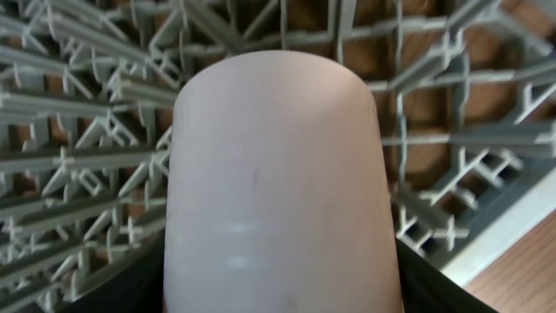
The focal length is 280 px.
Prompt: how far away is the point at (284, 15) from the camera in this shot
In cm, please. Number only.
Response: 20.1

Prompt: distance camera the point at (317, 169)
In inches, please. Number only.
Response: 2.8

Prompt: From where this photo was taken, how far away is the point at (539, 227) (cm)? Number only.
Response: 19.3

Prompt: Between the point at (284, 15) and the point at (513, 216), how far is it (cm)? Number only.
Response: 19.8

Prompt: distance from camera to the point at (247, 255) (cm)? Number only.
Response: 6.4

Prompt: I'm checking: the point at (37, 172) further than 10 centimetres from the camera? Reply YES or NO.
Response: YES

